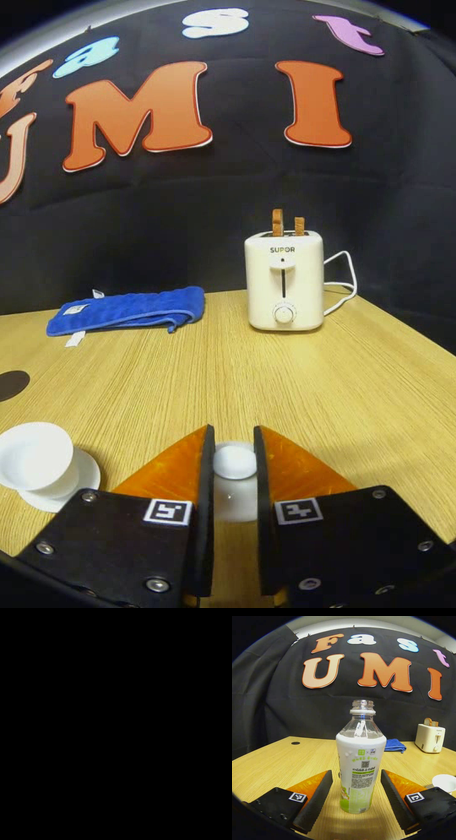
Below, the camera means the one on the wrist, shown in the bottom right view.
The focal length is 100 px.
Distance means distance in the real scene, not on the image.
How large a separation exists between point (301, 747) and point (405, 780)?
462mm

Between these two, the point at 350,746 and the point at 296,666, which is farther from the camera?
the point at 296,666

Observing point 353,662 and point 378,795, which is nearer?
point 378,795

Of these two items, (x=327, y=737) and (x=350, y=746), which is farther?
(x=327, y=737)

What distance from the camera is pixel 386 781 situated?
0.10 metres

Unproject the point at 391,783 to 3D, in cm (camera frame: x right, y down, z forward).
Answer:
(5.3, 7.4, 9.1)

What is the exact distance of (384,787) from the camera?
10.3 centimetres

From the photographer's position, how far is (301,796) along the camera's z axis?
64 millimetres

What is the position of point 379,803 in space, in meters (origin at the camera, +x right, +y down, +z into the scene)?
(0.061, 0.166, 0.132)

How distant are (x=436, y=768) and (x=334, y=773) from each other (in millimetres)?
356

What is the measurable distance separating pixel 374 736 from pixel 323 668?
0.67 metres

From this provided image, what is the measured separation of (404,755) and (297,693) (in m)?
0.72

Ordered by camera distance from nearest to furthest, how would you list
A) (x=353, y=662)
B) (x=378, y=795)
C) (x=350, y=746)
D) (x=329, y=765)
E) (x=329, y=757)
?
(x=350, y=746) → (x=378, y=795) → (x=329, y=765) → (x=329, y=757) → (x=353, y=662)

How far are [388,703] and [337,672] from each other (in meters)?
0.38

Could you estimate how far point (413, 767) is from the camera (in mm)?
262

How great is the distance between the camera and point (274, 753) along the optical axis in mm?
346

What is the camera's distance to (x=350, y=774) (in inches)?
3.67

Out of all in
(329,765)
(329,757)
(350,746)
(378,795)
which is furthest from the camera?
(329,757)

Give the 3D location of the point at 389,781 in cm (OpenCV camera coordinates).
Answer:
(5.3, 7.5, 9.6)

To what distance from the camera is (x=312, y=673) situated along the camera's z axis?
55.9 centimetres

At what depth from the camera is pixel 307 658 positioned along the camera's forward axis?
554 mm

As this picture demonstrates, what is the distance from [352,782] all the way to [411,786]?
6.8 centimetres

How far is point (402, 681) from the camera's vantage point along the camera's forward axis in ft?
1.62
